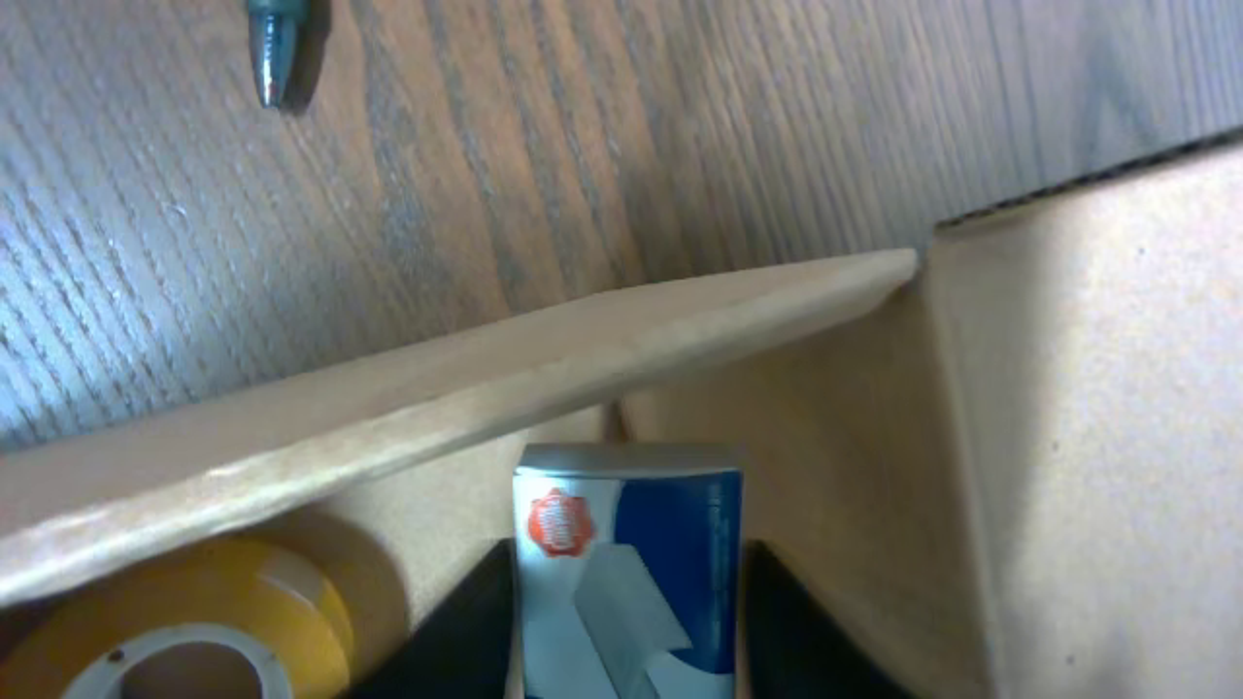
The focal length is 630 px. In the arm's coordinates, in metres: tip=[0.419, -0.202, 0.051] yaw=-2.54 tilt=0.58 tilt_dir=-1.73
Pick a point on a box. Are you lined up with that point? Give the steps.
Box: pixel (628, 507)
Spot straight below the gripper: (619, 572)
Error right in the image ≈ -0.006 m
Error up in the image ≈ 0.015 m
Image right, in the arm's axes = (cos(yaw), sin(yaw)) = (cos(-2.54), sin(-2.54)) = (-0.824, -0.566)
Image up, in the arm's axes = (-sin(yaw), cos(yaw)) = (0.566, -0.824)
Move = error right × image right + error up × image up = -0.006 × (-0.824, -0.566) + 0.015 × (0.566, -0.824) = (0.013, -0.009) m
Goal = tip + move = (0.419, -0.202) + (0.013, -0.009) = (0.432, -0.211) m
Length of the move = √(0.013² + (-0.009)²) = 0.016 m
Lined up (within 0.02 m)? 0.016 < 0.02, so yes
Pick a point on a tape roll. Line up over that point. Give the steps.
Tape roll: pixel (230, 593)
Spot straight below the gripper: (619, 572)
Error right in the image ≈ -0.057 m
Error up in the image ≈ -0.012 m
Image right, in the arm's axes = (cos(yaw), sin(yaw)) = (cos(-2.54), sin(-2.54)) = (-0.824, -0.566)
Image up, in the arm's axes = (-sin(yaw), cos(yaw)) = (0.566, -0.824)
Move = error right × image right + error up × image up = -0.057 × (-0.824, -0.566) + (-0.012) × (0.566, -0.824) = (0.040, 0.042) m
Goal = tip + move = (0.419, -0.202) + (0.040, 0.042) = (0.459, -0.160) m
Length of the move = √(0.040² + 0.042²) = 0.058 m
Lined up before the move (within 0.02 m)? 0.058 ≥ 0.02, so no
